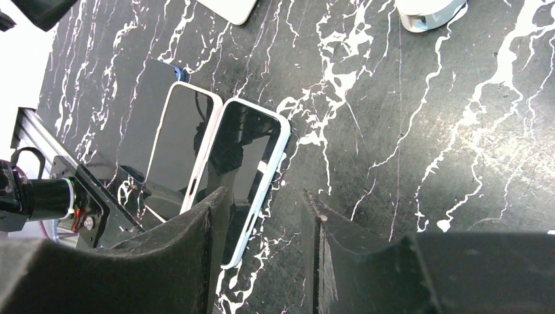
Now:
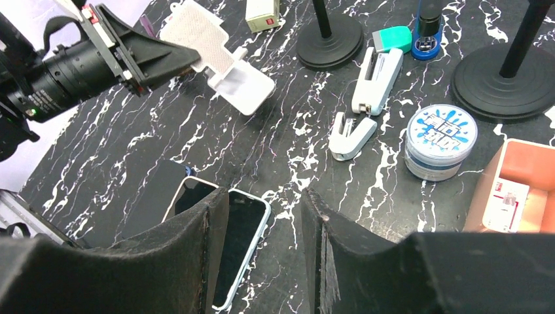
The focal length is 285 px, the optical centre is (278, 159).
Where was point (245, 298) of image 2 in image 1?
[258, 256]
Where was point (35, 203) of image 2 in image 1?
[49, 123]
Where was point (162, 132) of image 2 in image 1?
[146, 19]
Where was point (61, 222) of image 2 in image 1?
[71, 144]
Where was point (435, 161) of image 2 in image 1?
out of view
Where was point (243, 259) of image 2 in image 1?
[252, 203]
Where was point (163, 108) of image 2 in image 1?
out of view
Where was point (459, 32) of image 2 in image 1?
out of view
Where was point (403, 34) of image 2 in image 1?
out of view
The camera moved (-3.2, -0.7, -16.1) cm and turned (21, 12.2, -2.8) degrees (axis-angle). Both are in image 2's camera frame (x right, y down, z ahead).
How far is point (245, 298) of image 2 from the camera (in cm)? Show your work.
In image 1: (258, 256)
Lens distortion: small
With the camera's turn undone = (258, 256) rotated by (-21, -12.2, 2.8) degrees = (172, 402)
Parallax in y = 402 - 298 = 104 px
Pixels from centre = 402 - 159 = 243 px
Depth = (focal length · move down - pixels from centre · move ahead) / parallax = (285 · (-0.7) - 243 · (-16.1)) / 104 = (-199.5 - (-3912.3)) / 104 = 3712.8 / 104 = 35.7 cm
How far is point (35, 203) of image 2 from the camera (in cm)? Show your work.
In image 1: (49, 123)
Lens distortion: small
With the camera's turn undone = (49, 123) rotated by (-21, -12.2, 2.8) degrees = (-79, 217)
Parallax in x = -79 - 35 = -114 px
Pixels from centre = -79 - 278 = -357 px
Depth = (focal length · move right - pixels from centre · move ahead) / parallax = (285 · (-3.2) - (-357) · (-16.1)) / (-114) = (-912 - 5747.7) / (-114) = -6659.7 / (-114) = 58.4 cm
